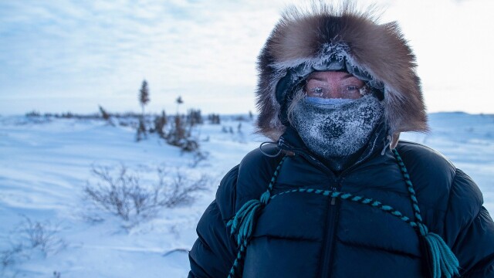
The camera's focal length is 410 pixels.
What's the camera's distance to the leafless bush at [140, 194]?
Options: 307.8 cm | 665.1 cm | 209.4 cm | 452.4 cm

307.8 cm

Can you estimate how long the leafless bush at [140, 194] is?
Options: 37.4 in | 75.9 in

37.4 in

